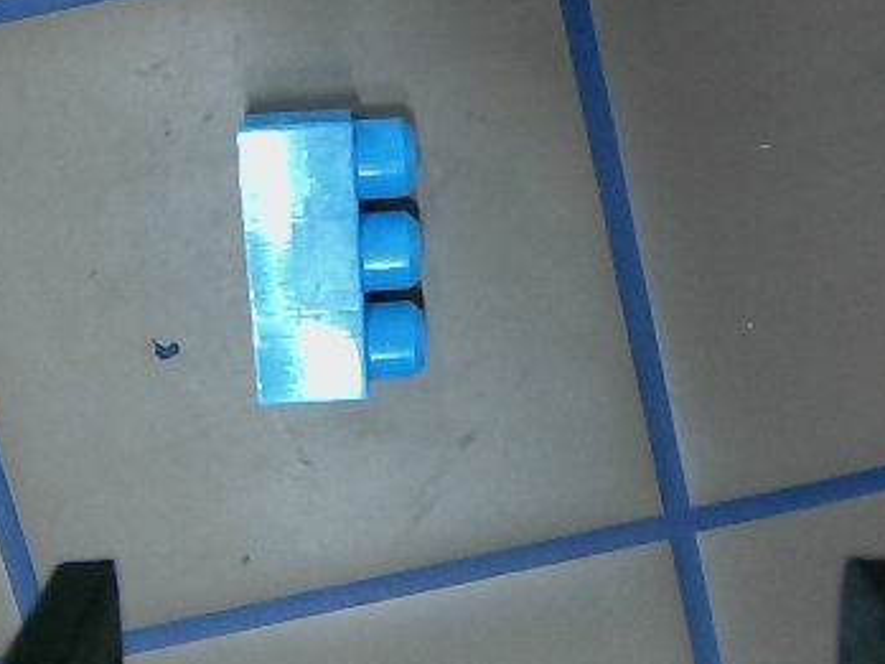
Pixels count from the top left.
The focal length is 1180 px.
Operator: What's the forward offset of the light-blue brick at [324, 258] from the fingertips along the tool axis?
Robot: 22.7cm
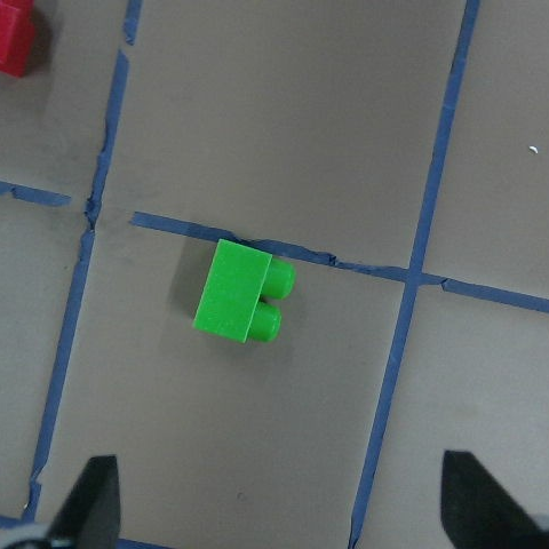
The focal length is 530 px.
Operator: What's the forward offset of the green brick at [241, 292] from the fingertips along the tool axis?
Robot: 20.1cm
